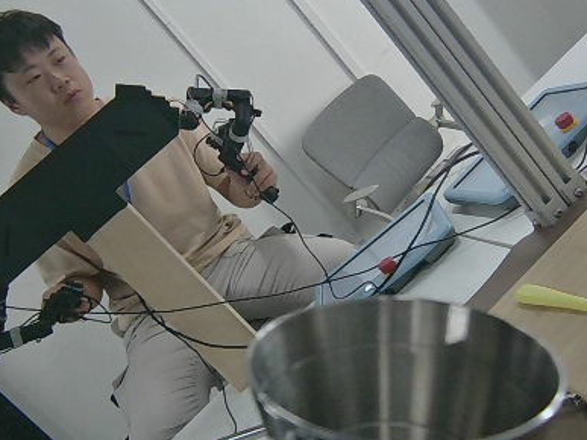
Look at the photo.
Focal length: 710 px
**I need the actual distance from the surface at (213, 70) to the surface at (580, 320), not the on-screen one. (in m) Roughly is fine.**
2.2 m.

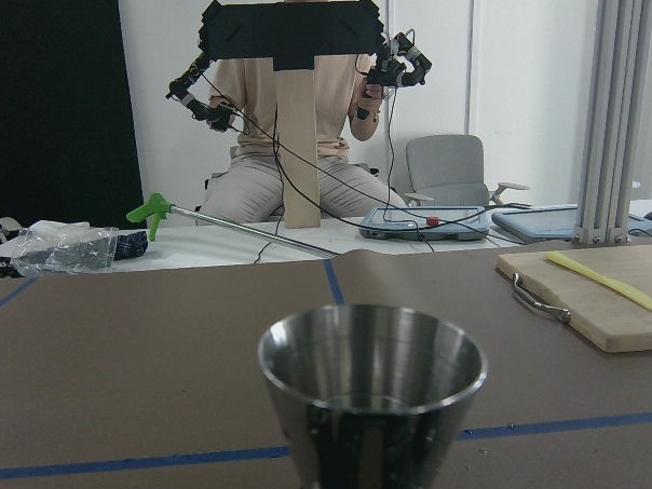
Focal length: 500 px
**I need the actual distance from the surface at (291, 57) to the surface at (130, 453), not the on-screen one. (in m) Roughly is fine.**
1.1 m.

